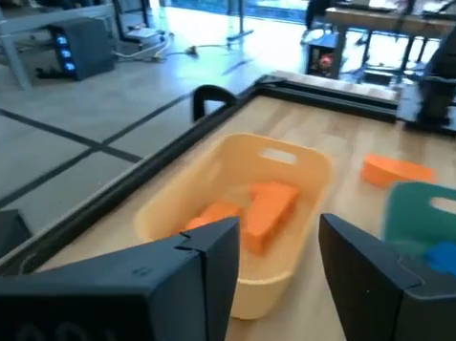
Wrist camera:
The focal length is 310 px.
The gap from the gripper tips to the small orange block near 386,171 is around 0.37 m.
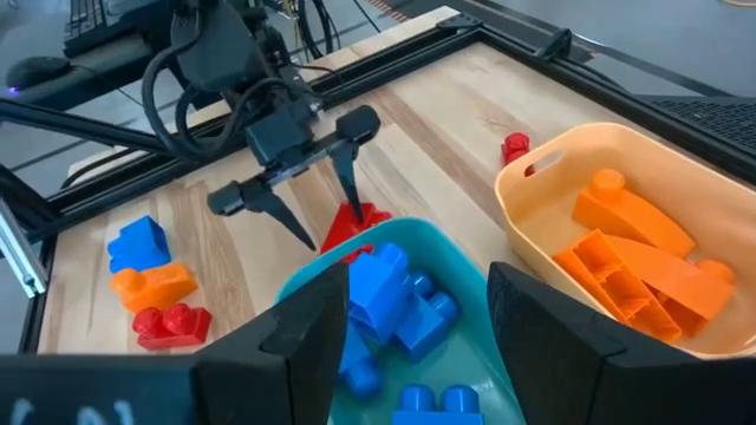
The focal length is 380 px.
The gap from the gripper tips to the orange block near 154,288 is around 0.38 m.
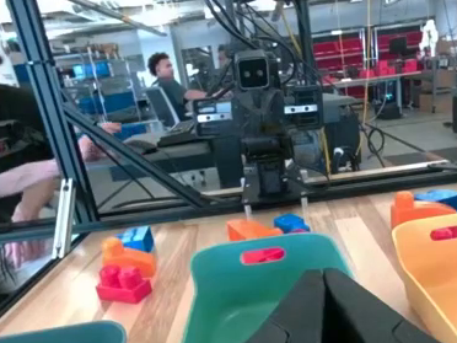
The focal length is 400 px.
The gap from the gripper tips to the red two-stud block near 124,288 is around 0.44 m.
